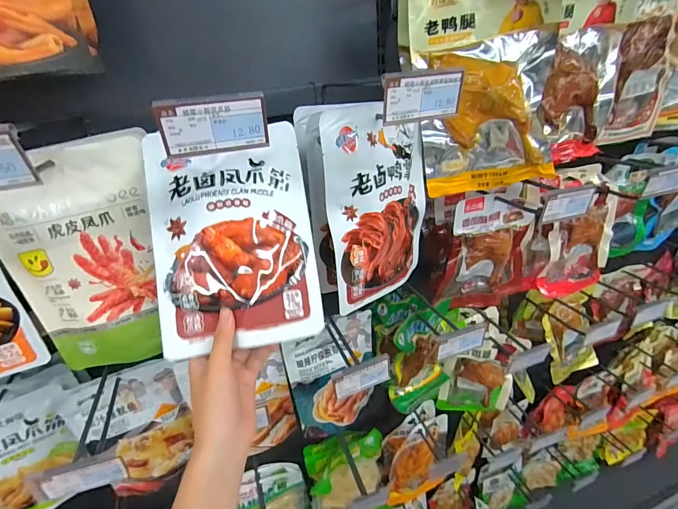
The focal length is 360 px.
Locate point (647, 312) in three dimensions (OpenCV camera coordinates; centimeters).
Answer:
(56.8, 10.7, 66.5)

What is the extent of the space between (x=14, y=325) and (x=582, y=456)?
5.053 ft

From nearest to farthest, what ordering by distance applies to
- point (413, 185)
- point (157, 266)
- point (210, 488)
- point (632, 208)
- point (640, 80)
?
point (210, 488)
point (157, 266)
point (413, 185)
point (640, 80)
point (632, 208)

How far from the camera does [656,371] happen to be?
0.969m

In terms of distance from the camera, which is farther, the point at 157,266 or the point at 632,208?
the point at 632,208

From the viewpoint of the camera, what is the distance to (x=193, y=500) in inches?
11.39

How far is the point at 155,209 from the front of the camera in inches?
14.42

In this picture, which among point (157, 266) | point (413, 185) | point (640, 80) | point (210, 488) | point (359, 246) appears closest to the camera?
point (210, 488)

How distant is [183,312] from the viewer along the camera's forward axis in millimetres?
351

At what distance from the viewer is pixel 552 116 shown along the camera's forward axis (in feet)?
1.692

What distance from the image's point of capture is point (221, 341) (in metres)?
0.332

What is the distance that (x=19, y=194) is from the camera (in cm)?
35.5

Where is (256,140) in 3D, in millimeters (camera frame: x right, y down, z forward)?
(-68, -94, 296)

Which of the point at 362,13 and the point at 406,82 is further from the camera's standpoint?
the point at 362,13

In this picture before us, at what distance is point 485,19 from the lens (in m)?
0.427

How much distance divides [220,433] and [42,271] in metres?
0.265

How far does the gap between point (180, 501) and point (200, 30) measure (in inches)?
24.67

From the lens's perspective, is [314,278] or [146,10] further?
[146,10]

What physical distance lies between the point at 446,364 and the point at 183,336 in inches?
22.18

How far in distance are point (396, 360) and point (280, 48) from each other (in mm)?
577

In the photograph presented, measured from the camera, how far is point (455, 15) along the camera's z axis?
0.432 metres

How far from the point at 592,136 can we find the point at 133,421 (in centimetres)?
83.4

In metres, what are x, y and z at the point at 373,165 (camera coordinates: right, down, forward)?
(0.041, -0.106, 0.426)
